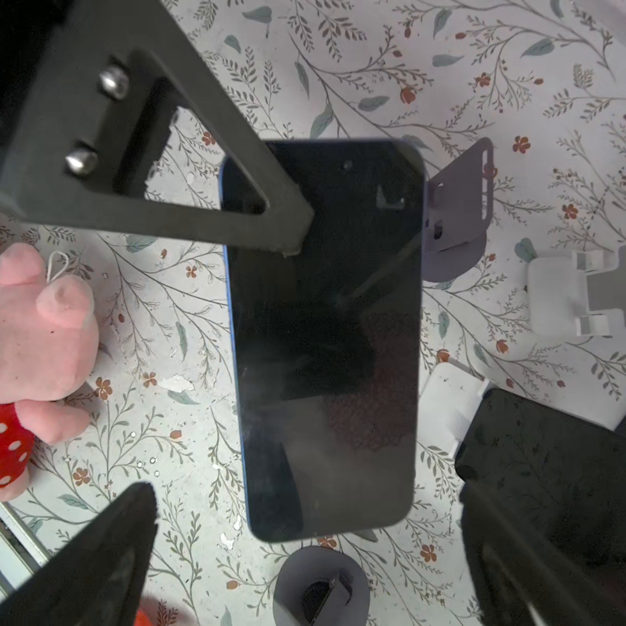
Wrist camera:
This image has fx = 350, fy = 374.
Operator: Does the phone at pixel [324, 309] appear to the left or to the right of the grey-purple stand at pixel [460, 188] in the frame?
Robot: left
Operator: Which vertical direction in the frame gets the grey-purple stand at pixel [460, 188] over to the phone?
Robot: down
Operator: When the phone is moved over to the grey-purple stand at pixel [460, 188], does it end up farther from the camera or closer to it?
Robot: farther
